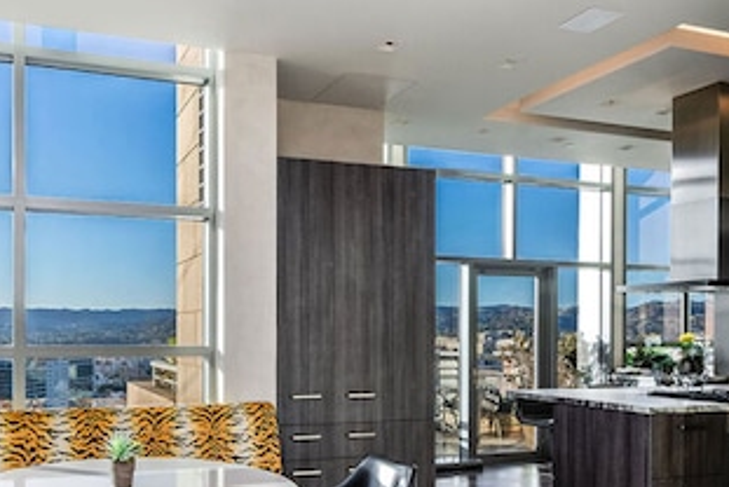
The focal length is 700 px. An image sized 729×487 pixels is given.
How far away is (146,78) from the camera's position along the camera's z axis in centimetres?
478

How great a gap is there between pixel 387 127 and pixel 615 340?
12.6 feet

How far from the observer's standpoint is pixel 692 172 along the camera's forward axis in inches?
223

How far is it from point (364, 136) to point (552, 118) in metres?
1.78

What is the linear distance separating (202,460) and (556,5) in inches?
126

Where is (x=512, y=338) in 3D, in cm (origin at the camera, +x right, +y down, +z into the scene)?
(152, 105, 793)

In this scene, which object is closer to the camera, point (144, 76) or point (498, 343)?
point (144, 76)

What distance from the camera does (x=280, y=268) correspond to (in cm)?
489

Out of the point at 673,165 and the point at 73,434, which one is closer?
the point at 73,434

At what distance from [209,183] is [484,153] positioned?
3704mm

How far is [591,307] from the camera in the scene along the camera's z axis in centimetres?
857

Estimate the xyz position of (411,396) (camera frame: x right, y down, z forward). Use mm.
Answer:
(324, 1147, 5266)

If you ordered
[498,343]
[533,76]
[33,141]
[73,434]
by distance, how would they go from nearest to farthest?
[73,434] → [33,141] → [533,76] → [498,343]

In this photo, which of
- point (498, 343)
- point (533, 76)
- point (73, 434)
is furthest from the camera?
point (498, 343)

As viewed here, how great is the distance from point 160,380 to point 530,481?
3910 millimetres

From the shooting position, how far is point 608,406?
5031mm

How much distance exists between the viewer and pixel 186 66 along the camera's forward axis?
15.9 feet

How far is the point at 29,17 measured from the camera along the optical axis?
12.9ft

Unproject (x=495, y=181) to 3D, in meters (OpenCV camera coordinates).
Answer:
(1.31, -0.62, 7.99)

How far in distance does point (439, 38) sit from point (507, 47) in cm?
50

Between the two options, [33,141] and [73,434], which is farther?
[33,141]

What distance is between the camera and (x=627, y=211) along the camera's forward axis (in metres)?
8.85

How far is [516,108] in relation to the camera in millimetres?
6612
